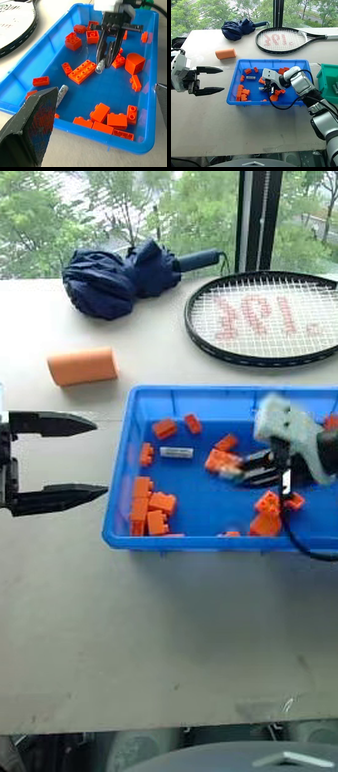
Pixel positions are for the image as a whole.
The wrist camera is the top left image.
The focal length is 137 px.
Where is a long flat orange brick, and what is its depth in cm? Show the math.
Position in the image: (84, 71)
Edges: (73, 80), (93, 62)
Size in pixels = sqrt((93 - 73)**2 + (80 - 62)**2) = 27 px
Actual size ~ 5.7 cm
Depth = focal length * actual size / size in pixels = 137 * 5.7 / 27 = 28.9 cm
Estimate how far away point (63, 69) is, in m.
0.296
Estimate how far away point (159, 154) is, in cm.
19.1
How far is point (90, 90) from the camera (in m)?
0.259
